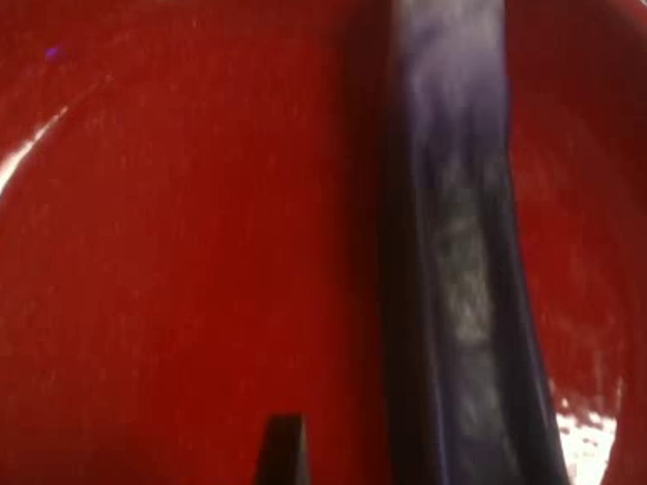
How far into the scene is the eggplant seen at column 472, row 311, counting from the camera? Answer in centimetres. 24.7 cm
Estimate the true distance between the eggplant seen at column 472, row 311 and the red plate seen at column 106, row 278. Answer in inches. 3.8 in
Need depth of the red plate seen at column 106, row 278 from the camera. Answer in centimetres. 26.7 cm
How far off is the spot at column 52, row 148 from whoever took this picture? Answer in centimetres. 27.2 cm
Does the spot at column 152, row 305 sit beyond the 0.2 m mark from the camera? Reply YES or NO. YES
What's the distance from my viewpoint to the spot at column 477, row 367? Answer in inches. 9.6 in
